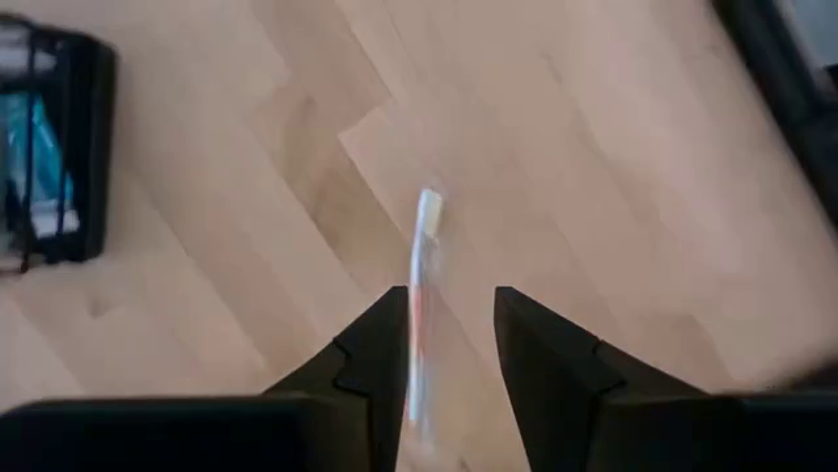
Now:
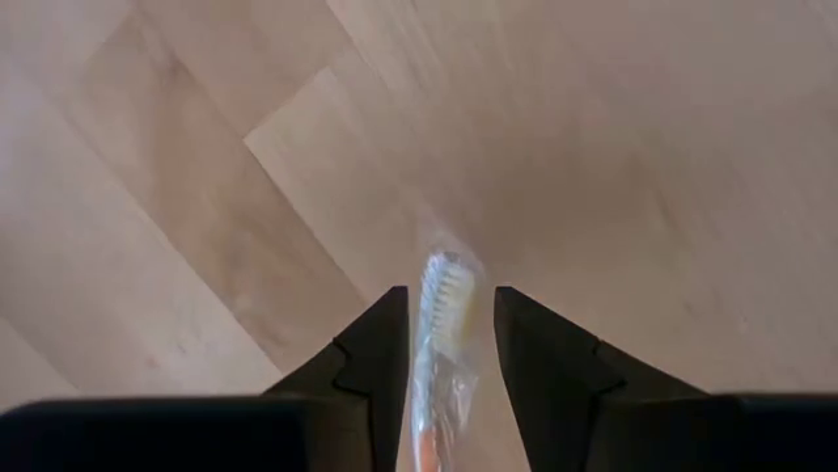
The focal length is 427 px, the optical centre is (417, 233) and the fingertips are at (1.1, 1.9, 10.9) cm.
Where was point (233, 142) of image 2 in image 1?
[332, 136]
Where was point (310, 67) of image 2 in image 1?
[372, 103]
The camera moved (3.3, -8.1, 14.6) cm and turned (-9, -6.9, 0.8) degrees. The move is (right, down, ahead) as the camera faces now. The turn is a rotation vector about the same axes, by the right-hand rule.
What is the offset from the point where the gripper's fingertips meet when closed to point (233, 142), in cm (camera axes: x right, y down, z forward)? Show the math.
Same point in image 1: (332, 136)
Lens distortion: small
With the camera's turn undone = (332, 136) rotated by (9, 6.9, -0.8) degrees = (380, 65)
Parallax in x = 380 − 233 = 147 px
Pixels from centre = 380 − 417 = -37 px
Depth = (focal length × move right − pixels from centre × move ahead) ÷ parallax = (427 × 3.3 − (-37) × 14.6) ÷ 147 = (1409.1 − (-540.2)) ÷ 147 = 1949.3 ÷ 147 = 13.3 cm
Right of the camera = (x − centre x) × depth ÷ focal length = (233 − 417) × 13.3 ÷ 427 = -5.7 cm
Down from the camera = (y − centre y) × depth ÷ focal length = (142 − 233) × 13.3 ÷ 427 = -2.8 cm
Offset = (right, down, depth) − fingertips = (-5.7, -2.8, 13.3) − (1.1, 1.9, 10.9) = (-6.8, -4.7, 2.4) cm
Between the fingers? no
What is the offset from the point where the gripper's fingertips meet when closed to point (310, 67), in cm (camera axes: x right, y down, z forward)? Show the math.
Same point in image 1: (372, 103)
Lens distortion: small
With the camera's turn undone = (372, 103) rotated by (9, 6.9, -0.8) degrees = (420, 27)
Parallax in x = 420 − 310 = 110 px
Pixels from centre = 420 − 417 = 3 px
Depth = (focal length × move right − pixels from centre × move ahead) ÷ parallax = (427 × 3.3 − 3 × 14.6) ÷ 110 = (1409.1 − 43.8) ÷ 110 = 1365.3 ÷ 110 = 12.4 cm
Right of the camera = (x − centre x) × depth ÷ focal length = (310 − 417) × 12.4 ÷ 427 = -3.1 cm
Down from the camera = (y − centre y) × depth ÷ focal length = (67 − 233) × 12.4 ÷ 427 = -4.8 cm
Offset = (right, down, depth) − fingertips = (-3.1, -4.8, 12.4) − (1.1, 1.9, 10.9) = (-4.2, -6.7, 1.5) cm
Between the fingers? no
